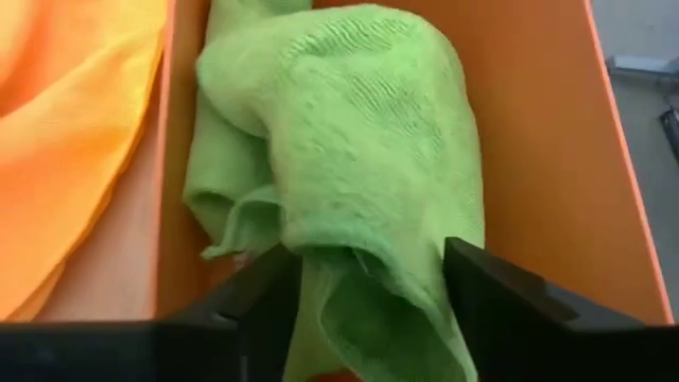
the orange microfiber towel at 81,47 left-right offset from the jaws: Left: 161 millimeters.
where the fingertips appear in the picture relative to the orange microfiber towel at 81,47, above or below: Below.
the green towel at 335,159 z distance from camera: 109 millimeters.
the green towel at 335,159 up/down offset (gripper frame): Up: 27 millimeters.
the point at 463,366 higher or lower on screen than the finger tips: Lower.
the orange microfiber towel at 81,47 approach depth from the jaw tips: 117 millimeters.
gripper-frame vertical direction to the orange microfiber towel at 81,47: Up.
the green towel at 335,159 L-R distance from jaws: Left: 12 millimeters.
